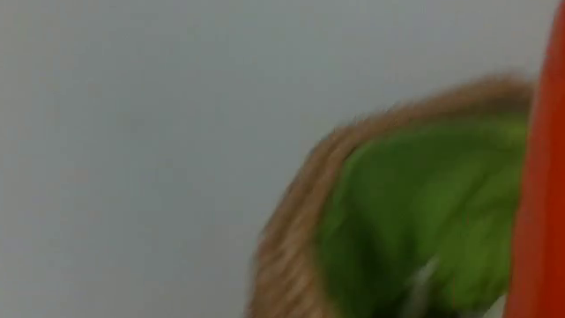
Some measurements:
Q: Guess how far the spot at pixel (497, 173) is from the lens.
A: Looks like 12.4 inches.
Q: What distance separates the spot at pixel (130, 137) from the spot at pixel (18, 128)?
A: 2.6 inches or so.
Q: Quick one: depth of the spot at pixel (5, 92)?
A: I'd estimate 19.2 inches.
Q: please estimate depth for the spot at pixel (100, 61)
A: The camera is 19.9 inches from the spot at pixel (100, 61).
Q: quick q: the spot at pixel (130, 137) under 30 inches from the cam? (yes/no)
A: Yes.
Q: please estimate depth for the spot at pixel (196, 64)
A: 20.0 inches or so.
Q: What depth would a depth sensor at the camera report for the spot at pixel (307, 69)?
A: That's 20.0 inches.
